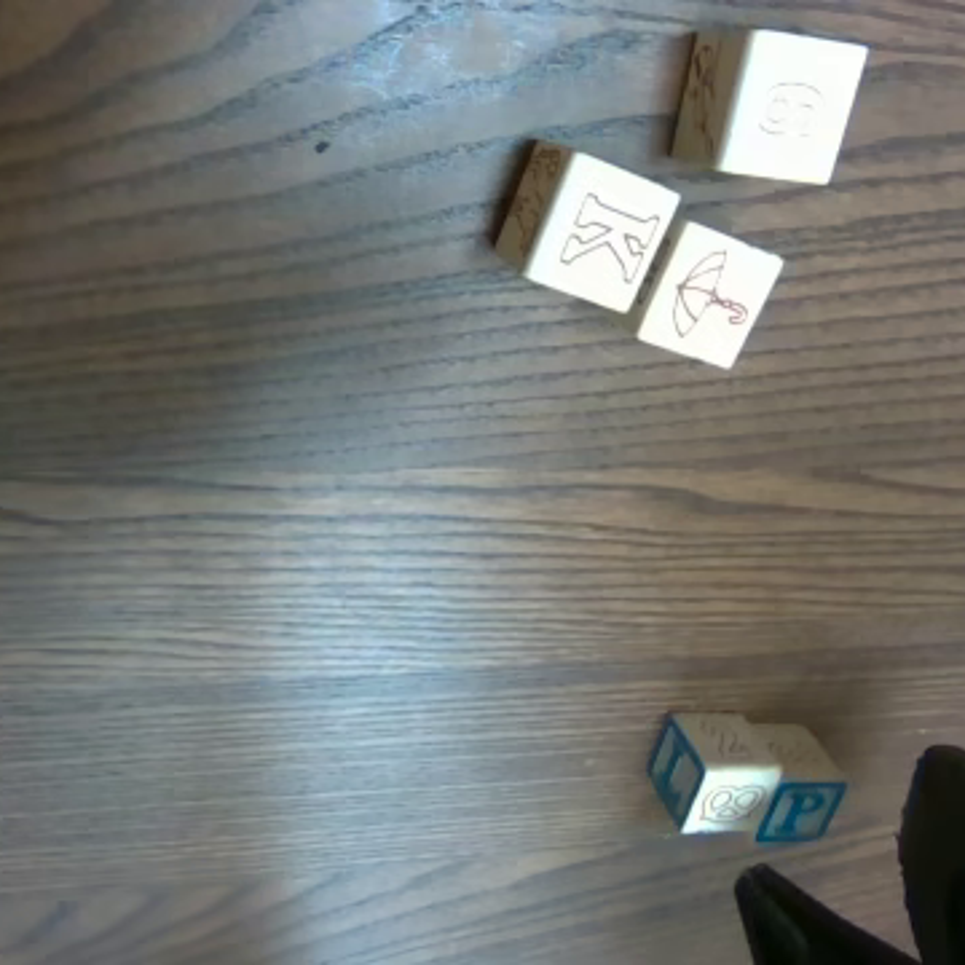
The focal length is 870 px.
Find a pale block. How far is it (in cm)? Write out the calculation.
Position in the image: (583, 231)
Opposite edges: (515, 200), (652, 255)
Apparent span = √((652 − 515)² + (255 − 200)²) = 148 px
Actual span ≈ 3.5 cm
Depth = focal length × actual span / apparent span = 870 × 3.5 / 148 = 20.6 cm
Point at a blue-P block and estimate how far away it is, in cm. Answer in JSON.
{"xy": [802, 805], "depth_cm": 30.6}
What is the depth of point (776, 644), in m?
0.312
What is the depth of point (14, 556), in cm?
24.0
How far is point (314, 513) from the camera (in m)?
0.252
